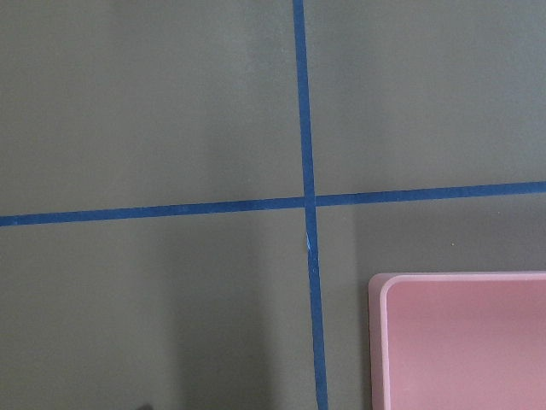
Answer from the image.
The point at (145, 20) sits 389 millimetres from the camera.
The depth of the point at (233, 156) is 376 millimetres.
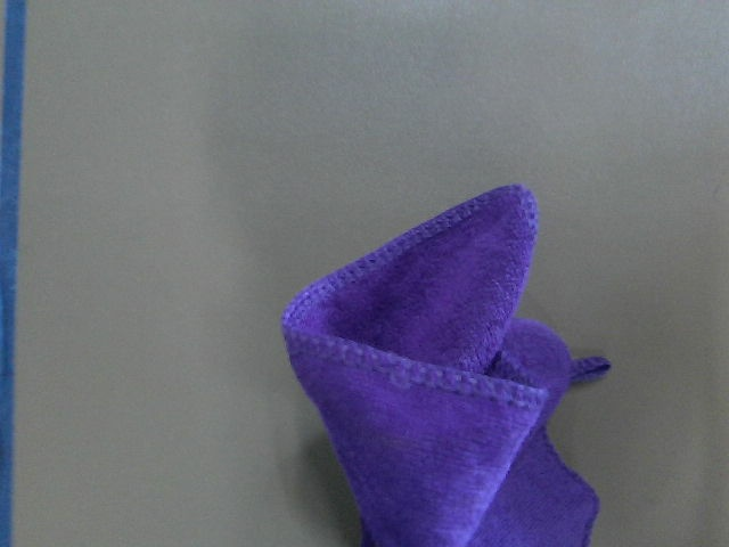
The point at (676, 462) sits 231 millimetres from the camera.
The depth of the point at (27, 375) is 237 millimetres.
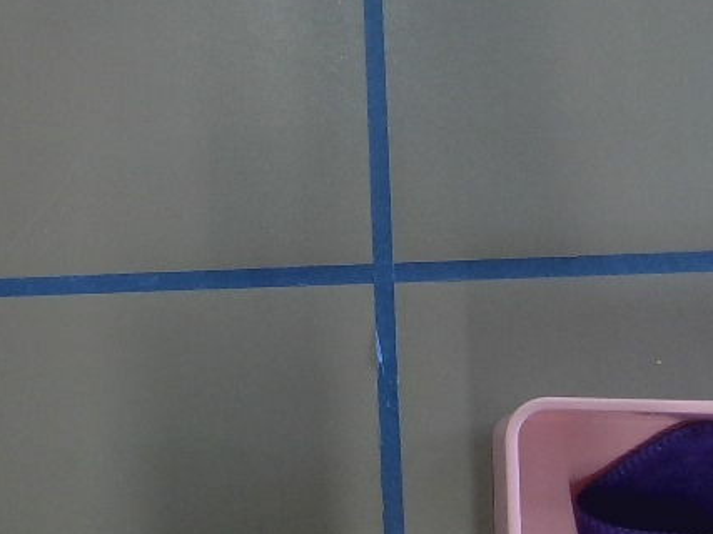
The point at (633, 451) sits 369 millimetres from the camera.
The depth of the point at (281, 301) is 388 millimetres.
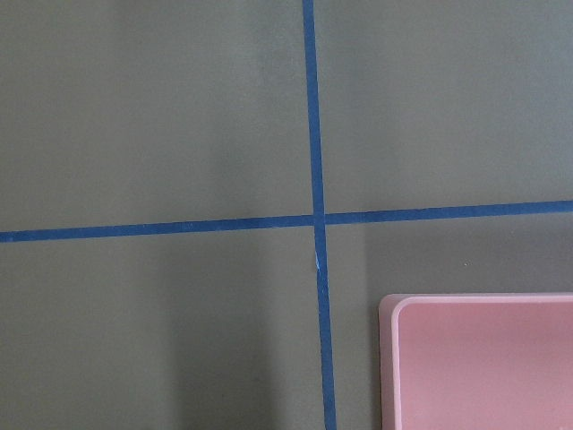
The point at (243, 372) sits 368 millimetres from the camera.
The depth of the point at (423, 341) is 357 millimetres.
